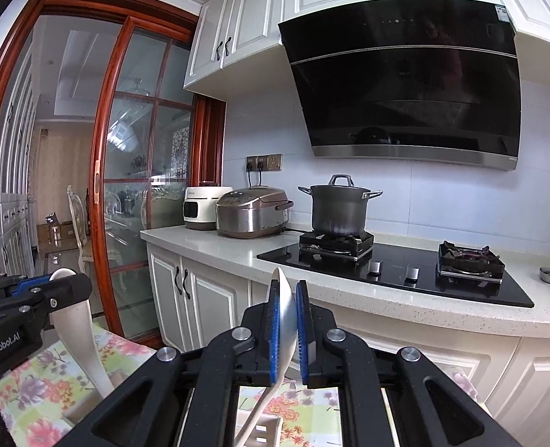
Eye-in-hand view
Question: Estimate the depth separation of the point at (298,130) relative to the point at (233,283). In metres, please. Round it.
Answer: 0.46 m.

Question: Tell me which of the point at (255,231) and the point at (264,111) is more distant from the lens.
Answer: The point at (264,111).

Question: Check whether the distance from the camera to the point at (159,141) exceeds 0.6 m.
Answer: Yep.

Question: the depth at the point at (276,216)? In metres, please. Round it.
Answer: 1.07 m.

